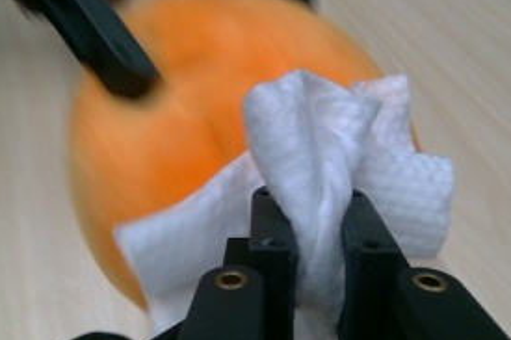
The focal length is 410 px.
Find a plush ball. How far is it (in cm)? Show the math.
Pixel: (225, 38)
Edges: (78, 214), (296, 1)
Apparent size = sqrt((296 - 78)**2 + (214 - 1)**2) = 305 px
Real size ~ 10.5 cm
Depth = focal length * real size / apparent size = 410 * 10.5 / 305 = 14.1 cm
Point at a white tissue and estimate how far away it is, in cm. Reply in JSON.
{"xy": [327, 130], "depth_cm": 9.6}
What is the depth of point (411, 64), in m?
0.270
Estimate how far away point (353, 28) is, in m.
0.291
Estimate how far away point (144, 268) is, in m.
0.096
